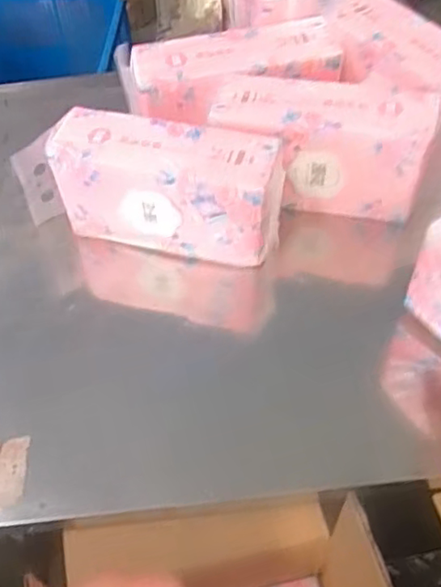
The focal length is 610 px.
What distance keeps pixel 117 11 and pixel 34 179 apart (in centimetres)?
112.7

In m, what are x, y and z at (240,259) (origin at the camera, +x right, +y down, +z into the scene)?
(0.024, -0.039, 0.724)

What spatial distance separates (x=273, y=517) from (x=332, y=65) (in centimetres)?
53.2

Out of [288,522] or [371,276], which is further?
[371,276]

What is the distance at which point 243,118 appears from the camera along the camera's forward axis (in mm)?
711

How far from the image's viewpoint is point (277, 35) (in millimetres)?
782

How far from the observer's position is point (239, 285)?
2.481 ft

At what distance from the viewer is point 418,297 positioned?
62.6 cm

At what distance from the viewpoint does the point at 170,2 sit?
1.078 meters

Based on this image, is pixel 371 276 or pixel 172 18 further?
pixel 172 18

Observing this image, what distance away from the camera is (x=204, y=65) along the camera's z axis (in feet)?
2.507

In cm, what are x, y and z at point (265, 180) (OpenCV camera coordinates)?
(4.6, -11.7, 64.4)

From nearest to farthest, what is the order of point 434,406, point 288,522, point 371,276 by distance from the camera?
point 288,522
point 434,406
point 371,276

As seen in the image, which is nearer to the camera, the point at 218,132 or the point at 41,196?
the point at 218,132

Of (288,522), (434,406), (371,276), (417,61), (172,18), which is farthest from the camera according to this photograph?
(172,18)

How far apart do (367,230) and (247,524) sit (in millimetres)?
402

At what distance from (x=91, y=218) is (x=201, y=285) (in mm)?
158

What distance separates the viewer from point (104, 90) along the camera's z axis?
36.47 inches

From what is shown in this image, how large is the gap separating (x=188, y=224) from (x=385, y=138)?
23.3 cm

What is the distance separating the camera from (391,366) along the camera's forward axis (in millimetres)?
724

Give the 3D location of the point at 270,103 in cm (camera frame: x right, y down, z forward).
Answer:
(5.7, -21.4, 71.0)

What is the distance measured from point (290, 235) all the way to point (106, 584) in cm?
53.7

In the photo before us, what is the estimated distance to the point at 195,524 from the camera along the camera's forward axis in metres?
0.583
